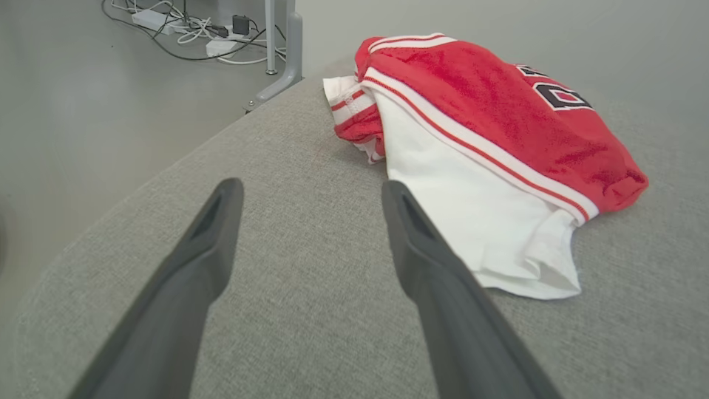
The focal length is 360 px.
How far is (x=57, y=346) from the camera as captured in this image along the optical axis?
0.164m

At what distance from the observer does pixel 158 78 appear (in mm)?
1127

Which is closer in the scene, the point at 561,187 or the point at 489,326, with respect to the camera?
the point at 489,326

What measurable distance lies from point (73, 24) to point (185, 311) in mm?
1942

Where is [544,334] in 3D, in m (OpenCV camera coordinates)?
(0.086, 0.061, 0.177)

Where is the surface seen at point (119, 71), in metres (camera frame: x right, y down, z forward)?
(-0.811, -0.440, 1.144)

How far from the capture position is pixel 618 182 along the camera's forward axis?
0.231 meters

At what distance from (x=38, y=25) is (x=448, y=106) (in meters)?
1.971

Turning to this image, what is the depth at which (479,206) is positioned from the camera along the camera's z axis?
0.218 meters

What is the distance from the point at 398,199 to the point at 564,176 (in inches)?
6.84

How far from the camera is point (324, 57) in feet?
3.001

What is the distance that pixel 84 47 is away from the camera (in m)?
1.251

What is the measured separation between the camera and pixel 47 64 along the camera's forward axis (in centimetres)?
114.3

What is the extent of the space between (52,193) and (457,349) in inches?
38.45

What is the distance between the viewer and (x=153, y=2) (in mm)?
1613

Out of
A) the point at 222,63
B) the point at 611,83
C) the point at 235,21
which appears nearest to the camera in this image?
the point at 611,83

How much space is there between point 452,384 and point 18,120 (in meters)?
1.317

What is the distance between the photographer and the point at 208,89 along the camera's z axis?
3.580ft

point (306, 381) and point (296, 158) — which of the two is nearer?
point (306, 381)

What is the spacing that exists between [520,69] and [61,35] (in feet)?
5.847

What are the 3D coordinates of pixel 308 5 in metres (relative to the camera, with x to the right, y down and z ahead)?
(-0.110, -0.472, 0.837)

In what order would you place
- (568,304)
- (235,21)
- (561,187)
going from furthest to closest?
(235,21) > (561,187) > (568,304)

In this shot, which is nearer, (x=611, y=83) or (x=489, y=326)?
(x=489, y=326)
